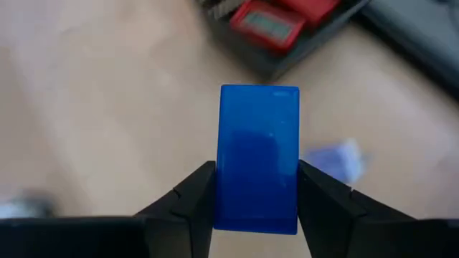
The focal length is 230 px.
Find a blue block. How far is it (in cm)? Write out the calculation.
Position in the image: (259, 126)
Endpoints: (255, 231), (261, 85)
Apparent size = √((261 - 255)² + (231 - 85)²) = 146 px
Real size ≈ 6.0 cm
Depth = focal length × real size / apparent size = 230 × 6.0 / 146 = 9.5 cm
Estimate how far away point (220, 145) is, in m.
0.10
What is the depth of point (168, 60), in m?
0.22
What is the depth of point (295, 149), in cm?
9.5
